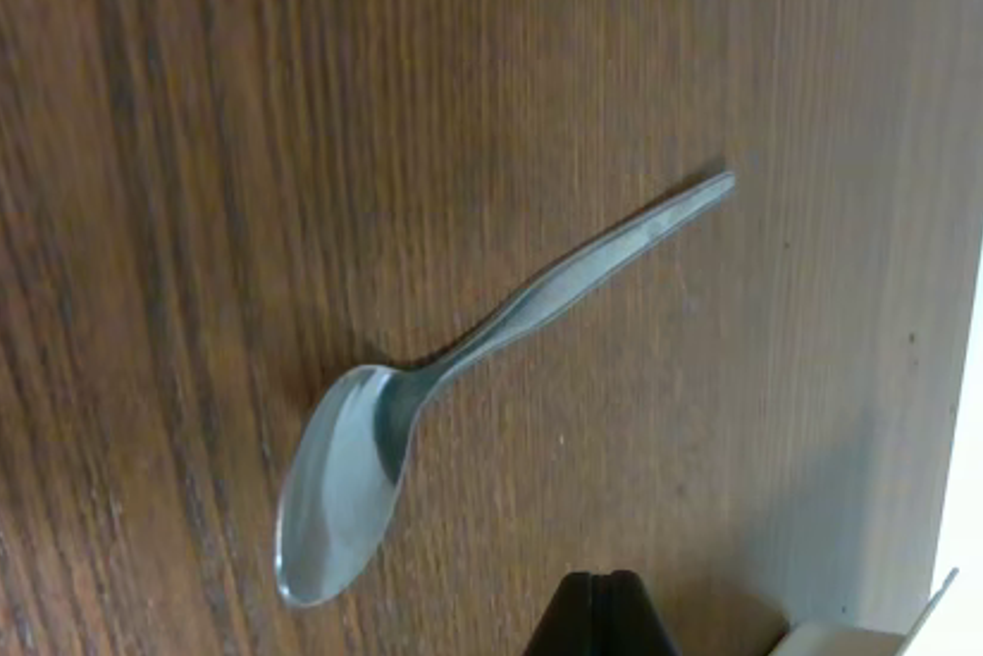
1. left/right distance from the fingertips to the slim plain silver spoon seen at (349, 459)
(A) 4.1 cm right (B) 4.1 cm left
(B)
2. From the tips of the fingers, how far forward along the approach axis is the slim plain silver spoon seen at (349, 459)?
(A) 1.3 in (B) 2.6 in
(A)
